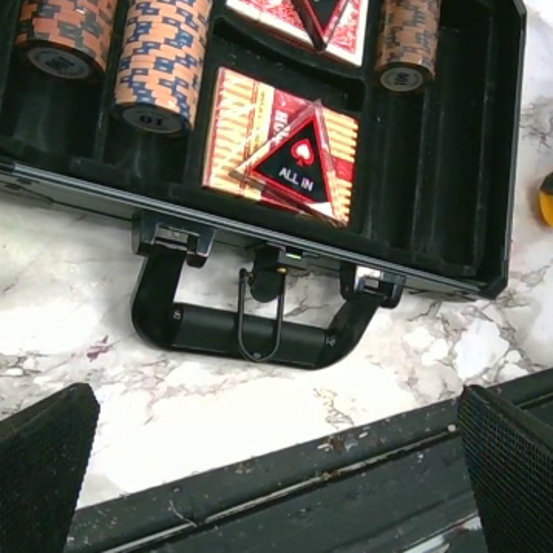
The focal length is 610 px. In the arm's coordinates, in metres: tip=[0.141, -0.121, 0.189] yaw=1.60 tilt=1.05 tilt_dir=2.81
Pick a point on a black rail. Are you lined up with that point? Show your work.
Black rail: at (312, 484)
Spot straight below the gripper: (100, 381)
Error right in the picture ≈ 0.129 m
Error up in the picture ≈ -0.066 m
Picture right, in the arm's axes = (cos(yaw), sin(yaw)) = (cos(1.60), sin(1.60)) = (-0.029, 1.000)
Picture up, in the arm's axes = (-sin(yaw), cos(yaw)) = (-1.000, -0.029)
Move = error right · picture right + error up · picture up = 0.129 · (-0.029, 1.000) + (-0.066) · (-1.000, -0.029) = (0.062, 0.131) m
New position = tip + move = (0.141, -0.121) + (0.062, 0.131) = (0.203, 0.010) m
Length of the move = √(0.062² + 0.131²) = 0.145 m
Lined up (within 0.02 m)? 0.145 ≥ 0.02, so no
